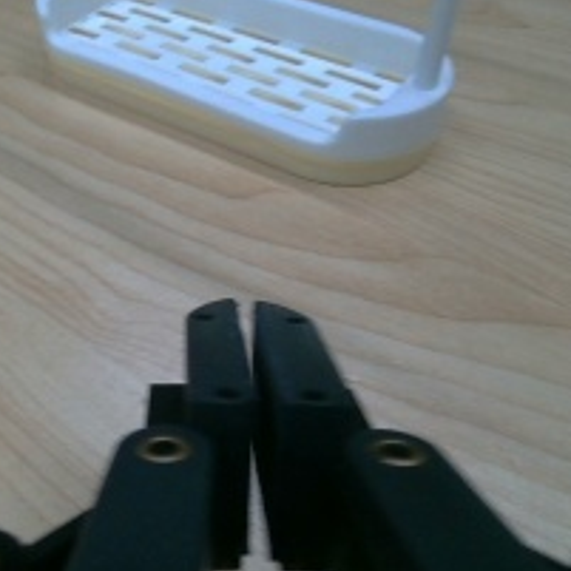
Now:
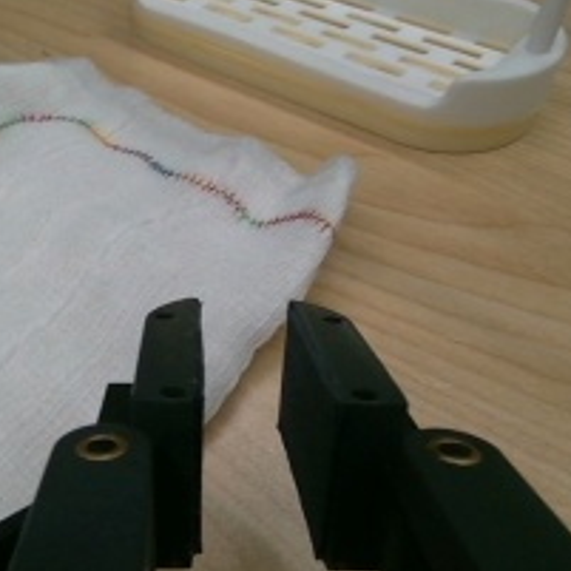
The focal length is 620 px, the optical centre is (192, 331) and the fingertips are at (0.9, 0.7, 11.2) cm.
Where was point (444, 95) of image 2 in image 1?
[340, 132]
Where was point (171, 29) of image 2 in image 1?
[83, 69]
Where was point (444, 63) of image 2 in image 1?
[343, 97]
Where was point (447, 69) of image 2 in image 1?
[345, 103]
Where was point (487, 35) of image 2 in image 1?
[384, 66]
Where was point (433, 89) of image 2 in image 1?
[331, 124]
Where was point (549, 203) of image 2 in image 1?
[441, 233]
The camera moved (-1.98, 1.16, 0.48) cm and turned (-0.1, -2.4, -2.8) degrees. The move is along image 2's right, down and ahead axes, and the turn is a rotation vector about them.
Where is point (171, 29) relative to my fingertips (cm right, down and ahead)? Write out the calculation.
Match in image 1: (83, 69)
Lens distortion: small
Without the rotation = (83, 69) rotated by (0.1, 2.4, 2.8) degrees = (122, 65)
Shift in x = 122 − 171 = -49 px
Pixels from centre = 122 − 192 = -70 px
Depth = (focal length × move right − pixels from centre × move ahead) / shift = (620 × (-1.98) − (-70) × 0.48) / (-49) = (-1227.6 − (-33.6)) / (-49) = -1194 / (-49) = 24.4 cm
Right of the camera = (x − centre x) × depth / focal length = (171 − 192) × 24.4 / 620 = -0.8 cm
Down from the camera = (y − centre y) × depth / focal length = (29 − 331) × 24.4 / 620 = -11.9 cm
Offset = (right, down, depth) − fingertips = (-0.8, -11.9, 24.4) − (0.9, 0.7, 11.2) = (-1.7, -12.6, 13.2) cm
If I closed now, would that point be between the fingertips? no
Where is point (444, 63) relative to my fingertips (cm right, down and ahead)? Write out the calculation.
Match in image 1: (343, 97)
Lens distortion: small
Without the rotation = (343, 97) rotated by (0.1, 2.4, 2.8) degrees = (382, 101)
Shift in x = 382 − 444 = -62 px
Pixels from centre = 382 − 192 = 190 px
Depth = (focal length × move right − pixels from centre × move ahead) / shift = (620 × (-1.98) − 190 × 0.48) / (-62) = (-1227.6 − 91.2) / (-62) = -1318.8 / (-62) = 21.3 cm
Right of the camera ≈ 8.8 cm
Down from the camera ≈ -9.3 cm
Offset = (right, down, depth) − fingertips = (8.8, -9.3, 21.3) − (0.9, 0.7, 11.2) = (7.9, -10.0, 10.1) cm
If I closed now, would that point be between the fingertips? no
